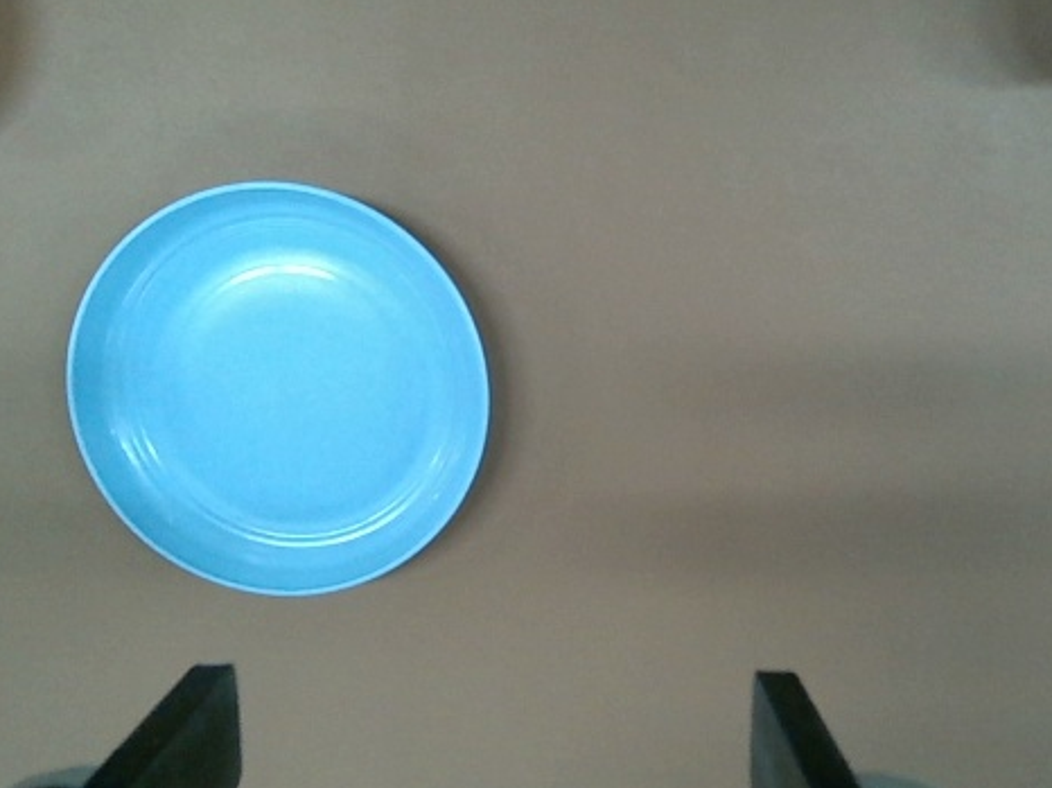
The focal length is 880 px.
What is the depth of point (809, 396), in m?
0.435
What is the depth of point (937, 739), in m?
0.471
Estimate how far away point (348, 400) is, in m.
0.431
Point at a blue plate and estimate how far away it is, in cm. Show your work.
Position in the image: (281, 382)
Edges: (68, 388), (488, 388)
Size in pixels = 488 − 68 = 420 px
Actual size ≈ 19.9 cm
Depth = focal length × actual size ÷ size in pixels = 880 × 19.9 ÷ 420 = 41.7 cm
